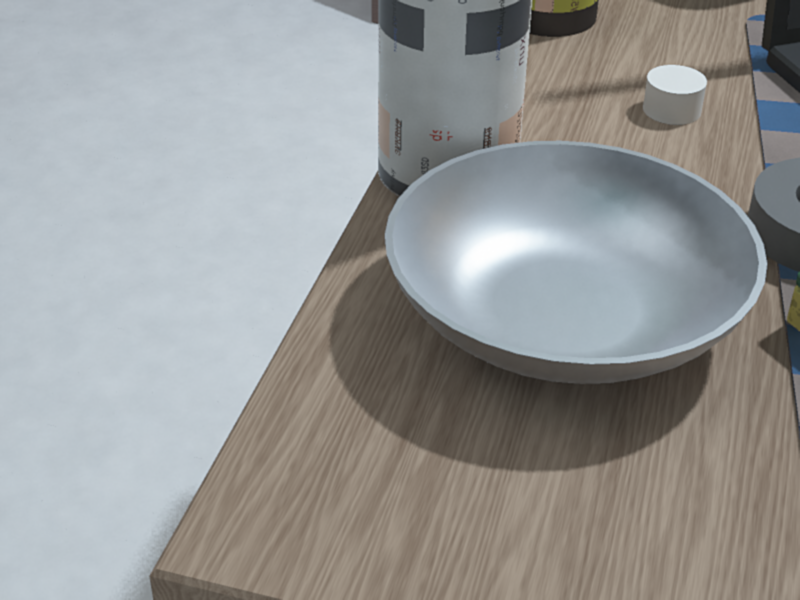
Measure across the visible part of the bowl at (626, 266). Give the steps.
Real span ≈ 14.5 cm
Edge pixels: (386, 246), (764, 278)
Span in the image = √((764 − 386)² + (278 − 246)²) = 379 px
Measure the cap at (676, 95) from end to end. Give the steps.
Real span ≈ 2.9 cm
Edge pixels: (646, 90), (703, 100)
Span in the image = √((703 − 646)² + (100 − 90)²) = 58 px
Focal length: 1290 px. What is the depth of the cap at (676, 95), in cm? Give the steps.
Depth = focal length × real span ÷ span in the image = 1290 × 2.9 ÷ 58 = 64.5 cm
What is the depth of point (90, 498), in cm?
132.2
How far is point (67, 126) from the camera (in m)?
1.897
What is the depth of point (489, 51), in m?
0.541
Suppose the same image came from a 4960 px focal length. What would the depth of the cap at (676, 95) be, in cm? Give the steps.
Depth = focal length × real span ÷ span in the image = 4960 × 2.9 ÷ 58 = 248.0 cm
